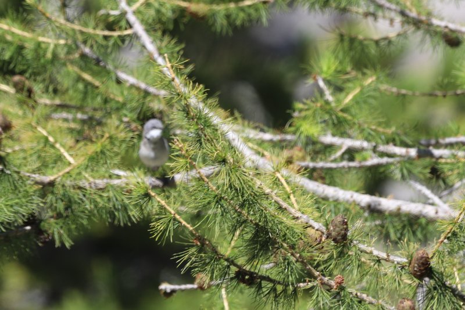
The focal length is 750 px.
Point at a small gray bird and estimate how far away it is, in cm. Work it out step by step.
Position in the image: (153, 145)
Opposite edges: (153, 118), (154, 169)
Span in pixels = √((154 − 153)² + (169 − 118)²) = 51 px
Actual span ≈ 7.5 cm
Depth = focal length × actual span / span in pixels = 750 × 7.5 / 51 = 110.3 cm
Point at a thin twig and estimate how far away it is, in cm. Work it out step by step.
Position in the image: (121, 74)
Opposite edges: (77, 44), (164, 96)
Span in pixels = √((164 − 77)² + (96 − 44)²) = 101 px
Actual span ≈ 16.3 cm
Depth = focal length × actual span / span in pixels = 750 × 16.3 / 101 = 121.0 cm
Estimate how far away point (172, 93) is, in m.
0.814
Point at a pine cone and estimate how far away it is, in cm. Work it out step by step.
Position in the image: (420, 264)
Opposite edges: (418, 278), (422, 249)
Span in pixels = √((422 − 418)² + (278 − 249)²) = 29 px
Actual span ≈ 3.1 cm
Depth = focal length × actual span / span in pixels = 750 × 3.1 / 29 = 80.2 cm
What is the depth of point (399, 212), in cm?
106.4
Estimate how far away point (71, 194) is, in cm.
97.2
